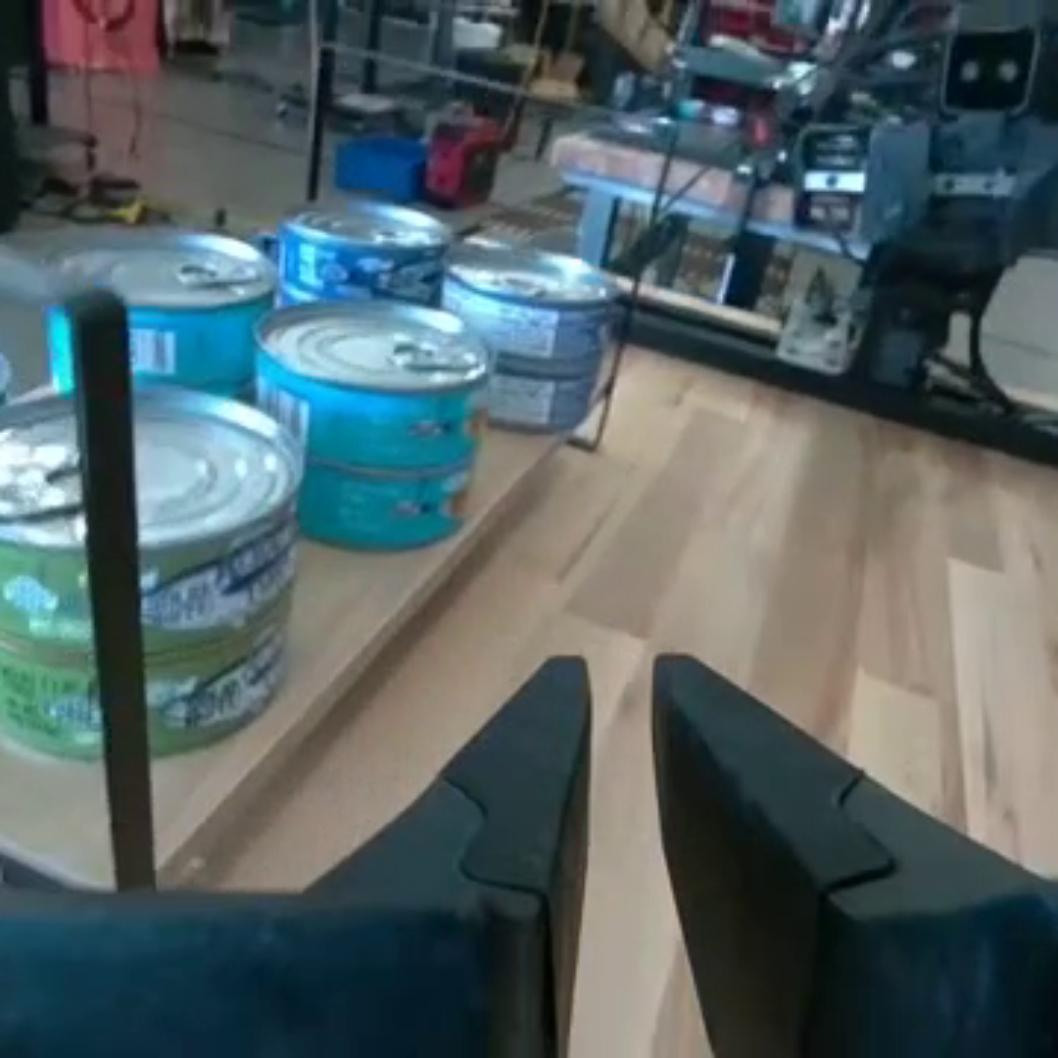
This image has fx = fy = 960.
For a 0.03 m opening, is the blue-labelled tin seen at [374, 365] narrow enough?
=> No.
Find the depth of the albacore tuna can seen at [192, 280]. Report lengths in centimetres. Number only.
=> 37
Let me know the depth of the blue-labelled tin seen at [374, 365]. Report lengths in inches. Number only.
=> 13
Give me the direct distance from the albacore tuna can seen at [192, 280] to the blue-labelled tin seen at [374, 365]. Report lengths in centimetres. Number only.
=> 10
